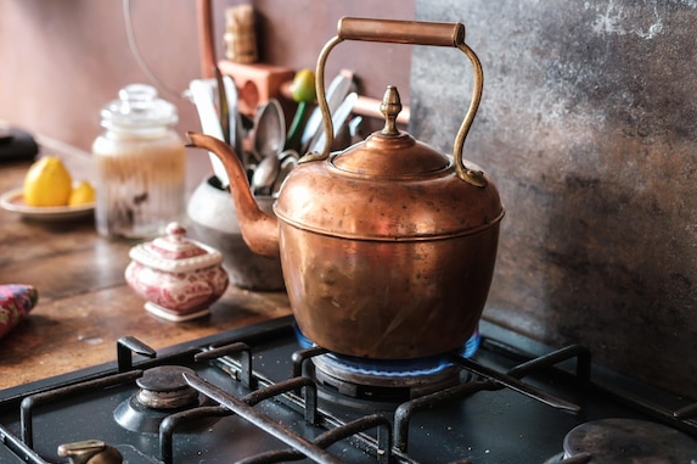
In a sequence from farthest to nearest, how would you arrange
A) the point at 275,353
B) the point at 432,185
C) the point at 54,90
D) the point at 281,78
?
the point at 54,90, the point at 281,78, the point at 275,353, the point at 432,185

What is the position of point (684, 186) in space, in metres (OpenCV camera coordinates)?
(0.32, -0.04, 0.97)

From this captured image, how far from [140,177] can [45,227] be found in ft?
0.60

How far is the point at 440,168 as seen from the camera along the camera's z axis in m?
0.93

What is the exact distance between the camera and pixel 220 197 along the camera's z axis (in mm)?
1263

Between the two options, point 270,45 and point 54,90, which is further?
point 54,90

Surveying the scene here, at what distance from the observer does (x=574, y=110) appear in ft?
3.46

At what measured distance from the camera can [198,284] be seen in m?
1.18

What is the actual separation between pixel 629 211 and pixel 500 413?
25 cm

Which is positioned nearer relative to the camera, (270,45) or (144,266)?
(144,266)

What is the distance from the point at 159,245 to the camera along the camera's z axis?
119cm

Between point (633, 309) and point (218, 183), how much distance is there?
555 mm

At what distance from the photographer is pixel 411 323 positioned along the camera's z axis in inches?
35.5

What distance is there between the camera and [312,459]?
802 mm

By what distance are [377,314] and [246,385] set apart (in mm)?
183

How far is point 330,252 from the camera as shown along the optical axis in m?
0.89

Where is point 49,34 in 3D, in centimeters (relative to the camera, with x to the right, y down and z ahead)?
(-61, -40, 209)

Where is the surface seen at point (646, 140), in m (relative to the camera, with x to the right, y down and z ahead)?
(0.29, -0.09, 0.99)

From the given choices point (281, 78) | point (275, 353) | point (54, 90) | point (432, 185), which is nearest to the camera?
point (432, 185)

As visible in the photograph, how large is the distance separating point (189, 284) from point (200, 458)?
1.14 feet

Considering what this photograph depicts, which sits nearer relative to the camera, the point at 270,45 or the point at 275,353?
the point at 275,353

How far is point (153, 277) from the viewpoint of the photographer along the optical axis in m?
1.18

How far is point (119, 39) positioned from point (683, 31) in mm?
1194
